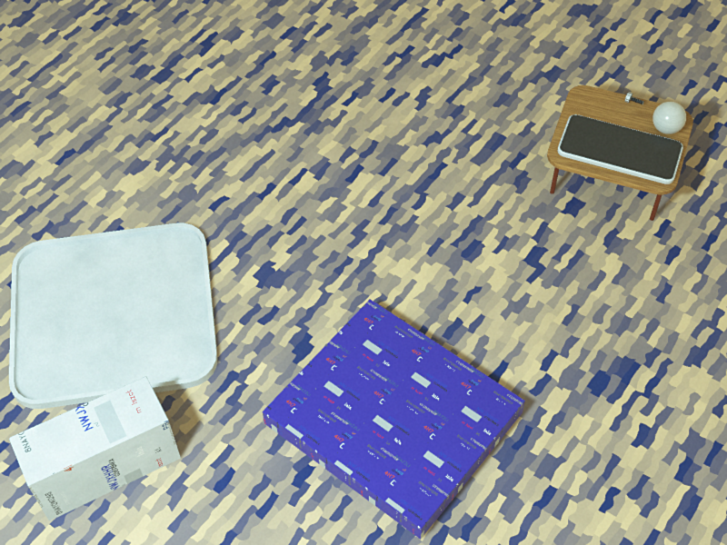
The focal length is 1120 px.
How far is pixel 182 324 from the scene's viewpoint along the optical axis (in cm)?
141.4

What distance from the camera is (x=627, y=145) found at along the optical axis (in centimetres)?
147.4

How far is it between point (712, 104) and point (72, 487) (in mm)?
1037

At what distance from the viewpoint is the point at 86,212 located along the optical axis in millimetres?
1524

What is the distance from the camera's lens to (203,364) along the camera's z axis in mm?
1380

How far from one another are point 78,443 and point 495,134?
73.5 cm

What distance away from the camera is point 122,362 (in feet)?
4.536

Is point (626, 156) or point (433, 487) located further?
point (626, 156)

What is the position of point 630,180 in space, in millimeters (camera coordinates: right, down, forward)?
(345, -119, 1451)

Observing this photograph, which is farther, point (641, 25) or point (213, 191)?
point (641, 25)

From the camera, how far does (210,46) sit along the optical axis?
5.603 feet

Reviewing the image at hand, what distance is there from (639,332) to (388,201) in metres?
0.378

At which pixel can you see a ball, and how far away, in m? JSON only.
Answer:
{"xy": [669, 117], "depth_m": 1.464}

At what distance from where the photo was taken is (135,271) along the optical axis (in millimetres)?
1463

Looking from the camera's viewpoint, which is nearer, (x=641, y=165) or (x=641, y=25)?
(x=641, y=165)

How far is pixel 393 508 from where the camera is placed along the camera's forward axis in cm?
124.0

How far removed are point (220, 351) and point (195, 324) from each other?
1.97 inches

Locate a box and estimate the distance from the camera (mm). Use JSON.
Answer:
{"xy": [393, 416], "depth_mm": 1304}

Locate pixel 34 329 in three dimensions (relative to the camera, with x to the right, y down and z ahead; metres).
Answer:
(-0.415, 0.072, 1.412)
